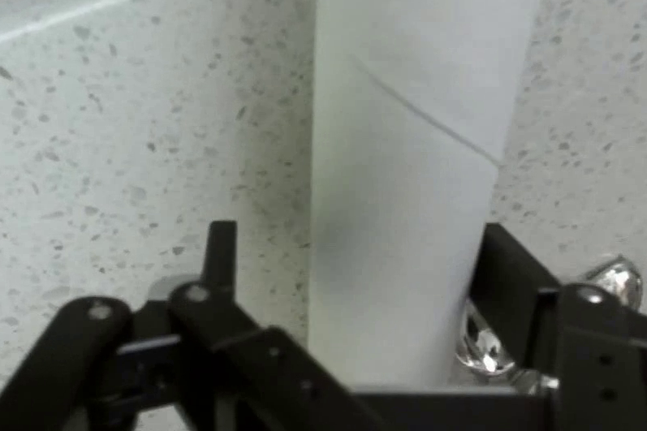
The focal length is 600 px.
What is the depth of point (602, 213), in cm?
22.2
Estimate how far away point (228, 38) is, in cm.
15.2
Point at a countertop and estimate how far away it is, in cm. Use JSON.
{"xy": [3, 233], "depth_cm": 17.4}
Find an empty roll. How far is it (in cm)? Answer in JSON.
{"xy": [401, 200], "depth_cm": 14.1}
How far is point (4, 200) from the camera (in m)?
0.168
